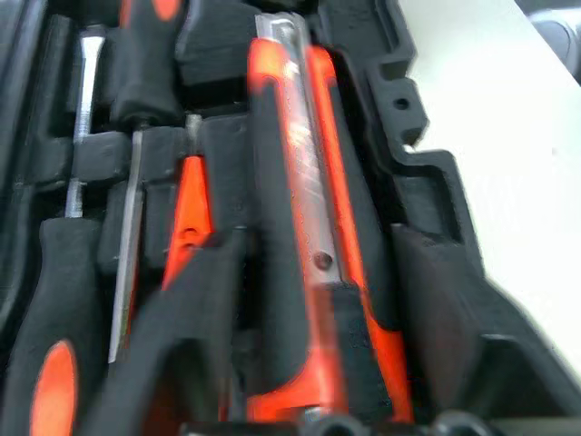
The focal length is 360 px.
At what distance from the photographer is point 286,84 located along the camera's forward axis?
11.9 cm

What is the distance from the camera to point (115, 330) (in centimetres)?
9.8

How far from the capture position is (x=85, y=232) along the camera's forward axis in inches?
4.23

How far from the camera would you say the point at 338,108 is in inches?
4.73

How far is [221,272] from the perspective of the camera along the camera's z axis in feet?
0.270

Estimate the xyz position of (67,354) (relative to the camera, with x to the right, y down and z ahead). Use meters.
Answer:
(-0.057, 0.035, 0.092)

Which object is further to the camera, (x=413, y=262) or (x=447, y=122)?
(x=447, y=122)

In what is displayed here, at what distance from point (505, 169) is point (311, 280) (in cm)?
8.6

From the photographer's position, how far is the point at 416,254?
88 mm

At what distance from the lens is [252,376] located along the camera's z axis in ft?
0.283

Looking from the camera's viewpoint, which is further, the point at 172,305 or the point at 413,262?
the point at 413,262

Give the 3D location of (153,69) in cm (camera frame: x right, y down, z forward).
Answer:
(-4.9, -5.4, 12.9)

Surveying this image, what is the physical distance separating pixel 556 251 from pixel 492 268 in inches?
0.85

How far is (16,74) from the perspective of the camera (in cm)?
13.0

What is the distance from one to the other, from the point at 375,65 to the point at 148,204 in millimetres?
87

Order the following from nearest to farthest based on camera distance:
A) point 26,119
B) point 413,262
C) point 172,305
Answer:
point 172,305 → point 413,262 → point 26,119

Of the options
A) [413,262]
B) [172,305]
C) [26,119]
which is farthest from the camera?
[26,119]

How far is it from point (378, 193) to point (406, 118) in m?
0.025

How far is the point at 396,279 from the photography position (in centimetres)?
10.0

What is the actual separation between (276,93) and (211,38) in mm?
41

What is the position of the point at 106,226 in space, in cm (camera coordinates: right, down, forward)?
(-5.5, 0.2, 10.9)

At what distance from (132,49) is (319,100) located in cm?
7.3

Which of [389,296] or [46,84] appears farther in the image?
[46,84]
